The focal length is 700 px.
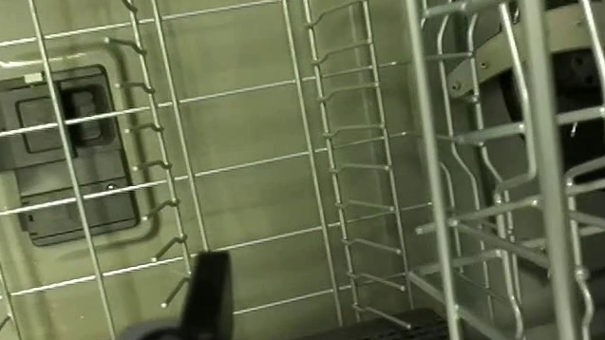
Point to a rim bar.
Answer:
(547, 156)

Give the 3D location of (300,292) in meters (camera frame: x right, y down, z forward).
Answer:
(-0.002, 0.117, 0.652)

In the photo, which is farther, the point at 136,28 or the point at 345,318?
the point at 345,318

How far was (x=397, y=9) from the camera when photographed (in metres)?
0.642

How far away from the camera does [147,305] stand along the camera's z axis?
2.069ft

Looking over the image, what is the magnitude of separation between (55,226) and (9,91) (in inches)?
4.76

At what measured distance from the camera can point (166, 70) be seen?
1.937 feet

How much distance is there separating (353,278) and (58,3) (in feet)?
1.161

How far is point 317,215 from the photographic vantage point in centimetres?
64.8

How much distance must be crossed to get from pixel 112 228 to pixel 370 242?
0.232m

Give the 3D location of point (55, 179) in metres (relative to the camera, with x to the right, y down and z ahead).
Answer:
(-0.215, 0.008, 0.603)

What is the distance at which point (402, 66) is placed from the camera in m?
0.647

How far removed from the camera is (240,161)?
2.075 feet

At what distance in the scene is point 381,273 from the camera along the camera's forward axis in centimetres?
65.9

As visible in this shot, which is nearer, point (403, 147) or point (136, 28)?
point (136, 28)

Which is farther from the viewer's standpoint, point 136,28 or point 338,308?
point 338,308

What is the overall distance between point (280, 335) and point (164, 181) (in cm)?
18.4

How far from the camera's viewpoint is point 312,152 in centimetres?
63.3
